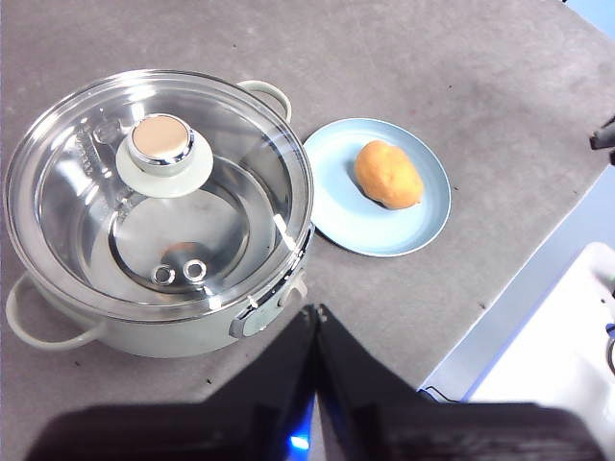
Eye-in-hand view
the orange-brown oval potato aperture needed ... 67 millimetres.
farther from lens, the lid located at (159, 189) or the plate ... The plate.
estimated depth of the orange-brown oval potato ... 516 millimetres.
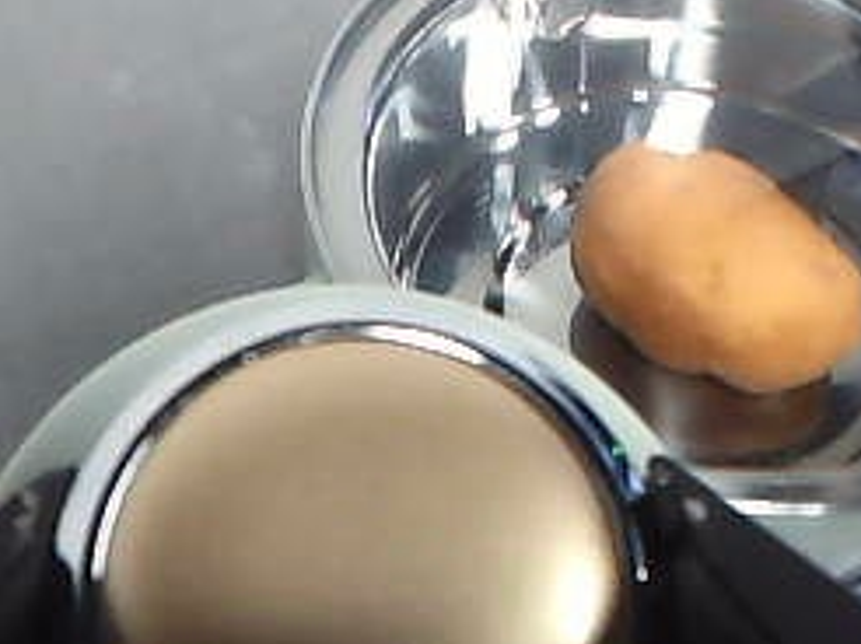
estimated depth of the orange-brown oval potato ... 468 millimetres.
